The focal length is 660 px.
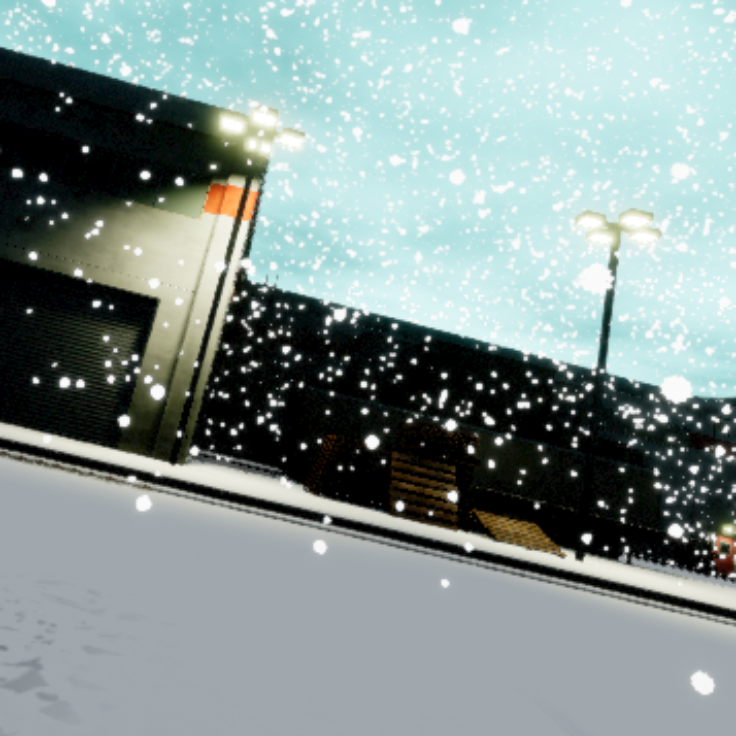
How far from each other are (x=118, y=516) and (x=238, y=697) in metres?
5.30

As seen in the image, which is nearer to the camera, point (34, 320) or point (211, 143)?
point (34, 320)

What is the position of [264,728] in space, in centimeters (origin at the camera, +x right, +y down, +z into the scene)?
(-48, 157, 310)

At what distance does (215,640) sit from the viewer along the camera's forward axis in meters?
4.19

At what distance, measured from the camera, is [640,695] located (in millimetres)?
5896

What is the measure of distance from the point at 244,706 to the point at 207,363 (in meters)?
16.4

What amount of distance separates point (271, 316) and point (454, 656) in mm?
37505

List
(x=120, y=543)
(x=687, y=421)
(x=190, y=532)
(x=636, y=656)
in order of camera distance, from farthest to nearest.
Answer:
1. (x=687, y=421)
2. (x=190, y=532)
3. (x=636, y=656)
4. (x=120, y=543)

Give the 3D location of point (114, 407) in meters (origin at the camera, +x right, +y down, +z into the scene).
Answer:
(-7.44, 1.10, 18.82)

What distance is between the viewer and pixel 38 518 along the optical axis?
6589mm

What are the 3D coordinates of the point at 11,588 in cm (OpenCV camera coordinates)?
(-222, 135, 408)

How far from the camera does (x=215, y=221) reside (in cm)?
1972

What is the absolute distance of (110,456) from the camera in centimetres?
1433

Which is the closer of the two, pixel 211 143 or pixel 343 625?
pixel 343 625

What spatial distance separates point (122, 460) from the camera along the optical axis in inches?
549

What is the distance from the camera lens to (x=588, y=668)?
6.43m

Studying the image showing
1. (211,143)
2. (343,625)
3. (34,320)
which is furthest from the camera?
(211,143)

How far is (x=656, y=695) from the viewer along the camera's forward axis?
6.06 m

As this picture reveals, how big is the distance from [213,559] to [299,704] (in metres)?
3.56

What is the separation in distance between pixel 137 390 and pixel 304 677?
16114 millimetres

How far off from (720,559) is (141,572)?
49.5m

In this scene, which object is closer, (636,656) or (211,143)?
(636,656)

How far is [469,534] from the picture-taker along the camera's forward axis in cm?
1866
